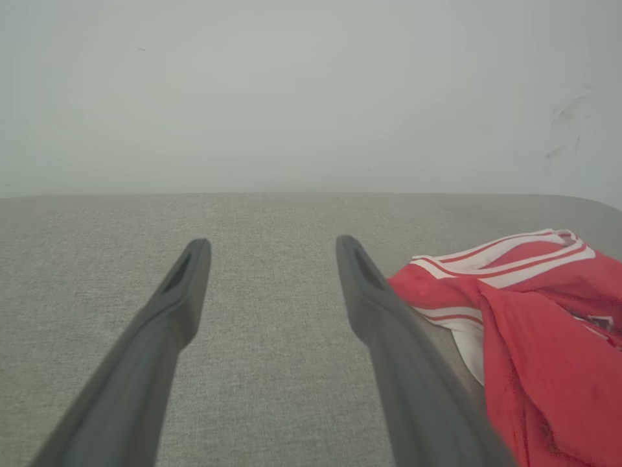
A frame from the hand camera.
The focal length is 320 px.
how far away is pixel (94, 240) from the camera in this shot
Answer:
30.2 centimeters.
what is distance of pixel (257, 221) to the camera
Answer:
36.2 centimeters.
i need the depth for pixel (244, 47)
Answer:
48.1 centimeters.
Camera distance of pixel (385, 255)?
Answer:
33.2 centimeters.
